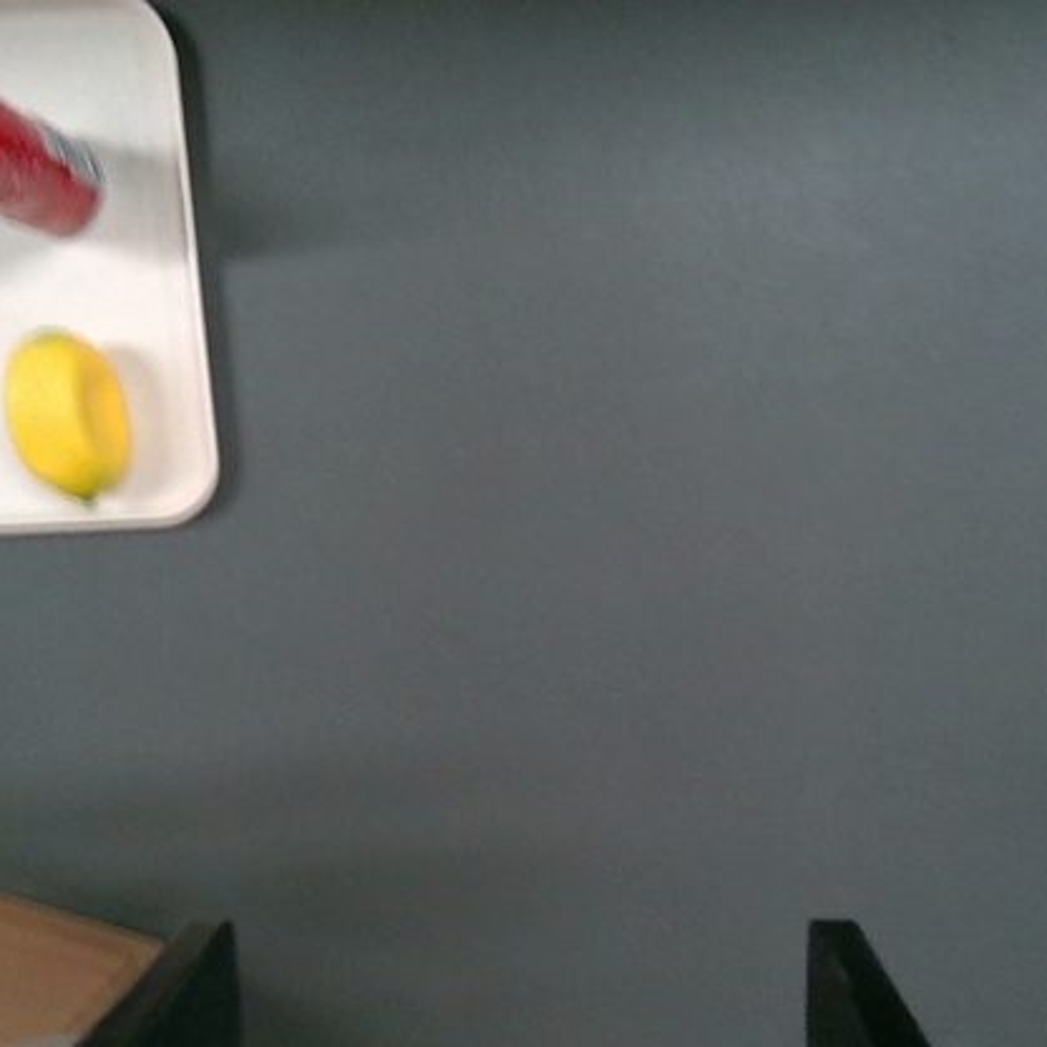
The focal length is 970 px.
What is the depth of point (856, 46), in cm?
49.0
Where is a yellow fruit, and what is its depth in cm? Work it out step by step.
Position in the image: (66, 401)
Edge pixels: (50, 331), (83, 499)
Apparent span = sqrt((83 - 50)**2 + (499 - 331)**2) = 171 px
Real span ~ 8.4 cm
Distance from the camera = focal length * real span / apparent span = 970 * 8.4 / 171 = 47.6 cm
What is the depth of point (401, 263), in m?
0.507
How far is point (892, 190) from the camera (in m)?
0.502
